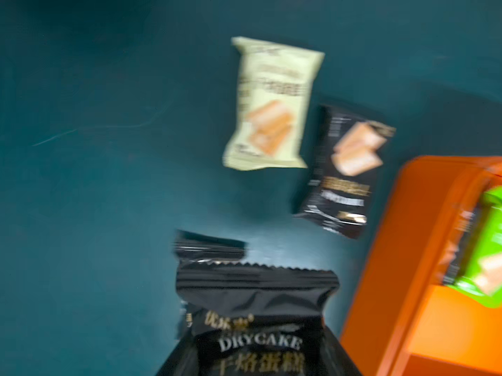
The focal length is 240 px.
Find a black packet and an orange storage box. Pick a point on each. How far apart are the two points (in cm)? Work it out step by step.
Black packet: pixel (341, 183), depth ≈ 15.9 cm
Orange storage box: pixel (451, 358), depth ≈ 19.9 cm
Gap in the image plane ≈ 17.3 cm
Depth gap = 19.9 − 15.9 = 4.0 cm
Distance = √(gap in the image plane² + depth gap²) = √(17.3² + 4.0²) = 17.8 cm
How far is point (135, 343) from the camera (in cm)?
19.5
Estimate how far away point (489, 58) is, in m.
0.159
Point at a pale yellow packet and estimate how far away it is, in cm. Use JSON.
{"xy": [278, 69], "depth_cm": 14.4}
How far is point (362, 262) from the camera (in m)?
0.186
